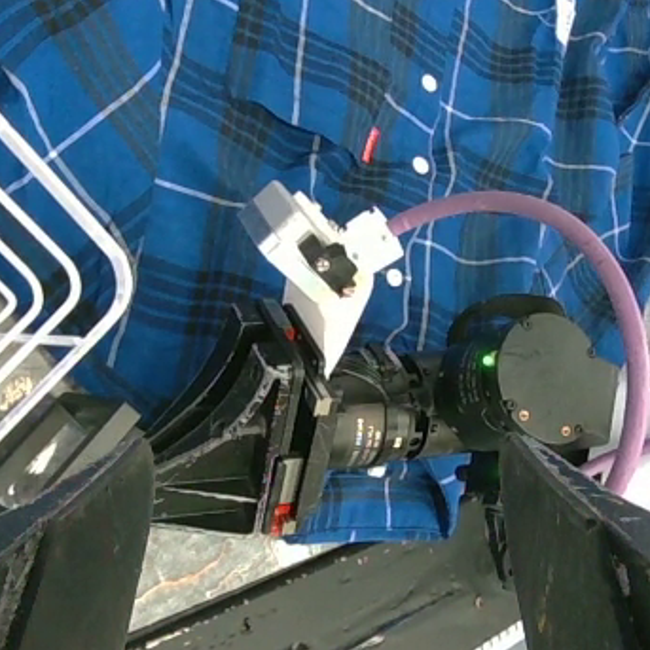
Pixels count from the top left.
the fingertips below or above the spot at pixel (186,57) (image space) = below
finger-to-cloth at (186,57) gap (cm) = 34
